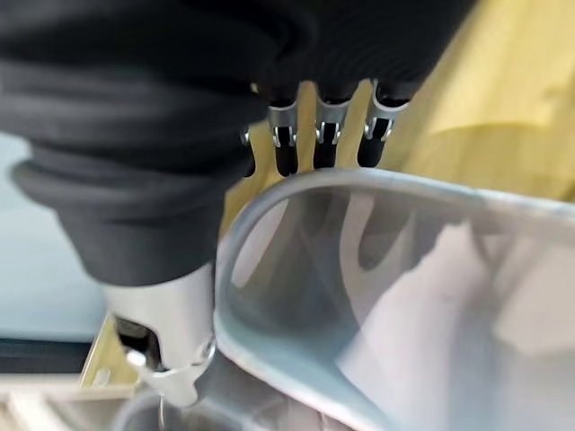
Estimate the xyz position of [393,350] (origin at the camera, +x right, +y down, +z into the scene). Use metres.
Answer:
(0.064, 0.066, 0.154)

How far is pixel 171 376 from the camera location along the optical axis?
78 millimetres

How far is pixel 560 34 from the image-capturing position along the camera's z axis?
129 mm

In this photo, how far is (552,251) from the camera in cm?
13.4

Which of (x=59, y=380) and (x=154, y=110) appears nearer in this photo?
(x=154, y=110)

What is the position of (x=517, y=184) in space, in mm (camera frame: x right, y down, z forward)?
(114, -21, 133)

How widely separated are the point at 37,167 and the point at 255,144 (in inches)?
6.54

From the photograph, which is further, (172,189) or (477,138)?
(477,138)

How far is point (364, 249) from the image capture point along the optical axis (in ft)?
0.557

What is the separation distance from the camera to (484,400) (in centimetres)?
14.4

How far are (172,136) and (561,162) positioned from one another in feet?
0.530

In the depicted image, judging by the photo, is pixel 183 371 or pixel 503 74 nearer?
pixel 183 371

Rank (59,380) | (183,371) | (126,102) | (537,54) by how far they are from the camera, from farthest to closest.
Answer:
(59,380)
(537,54)
(183,371)
(126,102)

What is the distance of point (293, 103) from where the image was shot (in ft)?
0.384

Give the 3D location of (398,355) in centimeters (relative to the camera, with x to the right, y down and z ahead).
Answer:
(6.7, 6.8, 15.3)

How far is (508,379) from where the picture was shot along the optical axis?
0.146 m

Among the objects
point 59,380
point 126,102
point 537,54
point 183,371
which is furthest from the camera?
point 59,380

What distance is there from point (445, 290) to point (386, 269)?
0.108 feet

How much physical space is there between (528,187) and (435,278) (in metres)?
0.064

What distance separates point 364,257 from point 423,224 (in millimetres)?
38

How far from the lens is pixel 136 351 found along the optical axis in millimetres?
72

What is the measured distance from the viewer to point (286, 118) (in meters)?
0.122

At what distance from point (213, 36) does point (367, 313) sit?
0.159 m
